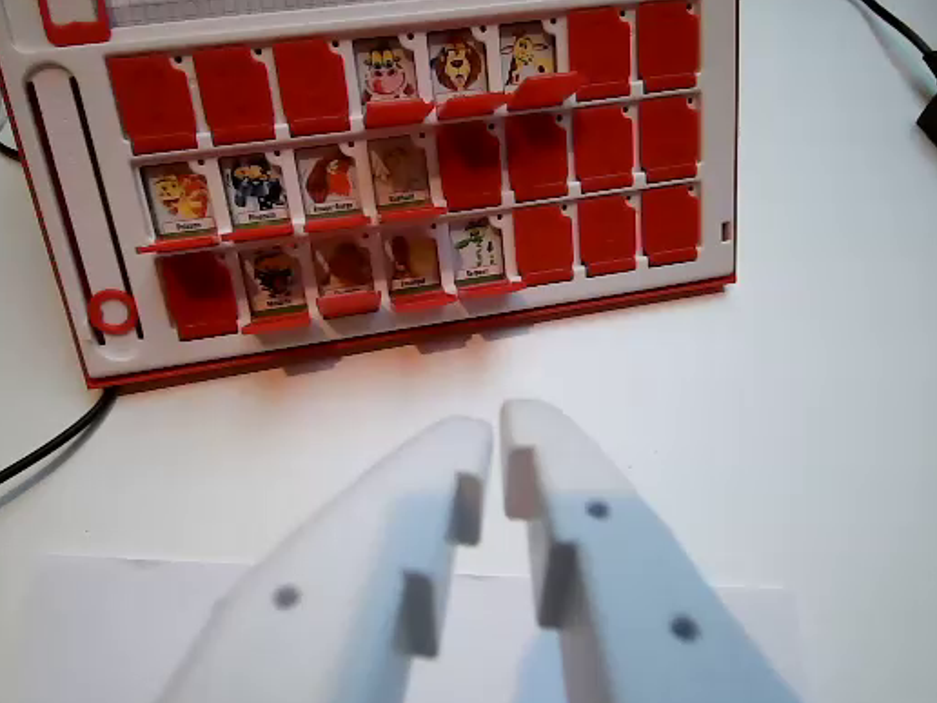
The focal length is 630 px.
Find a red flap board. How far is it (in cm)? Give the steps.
Pixel: (153, 95)
Endpoints: (118, 109), (189, 94)
Size in pixels = sqrt((189 - 118)^2 + (109 - 94)^2) = 73 px
Actual size ≈ 2.8 cm
Distance = focal length * actual size / size in pixels = 630 * 2.8 / 73 = 24.2 cm
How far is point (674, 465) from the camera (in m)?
0.27
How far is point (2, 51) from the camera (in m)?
0.24
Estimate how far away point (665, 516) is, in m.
0.26
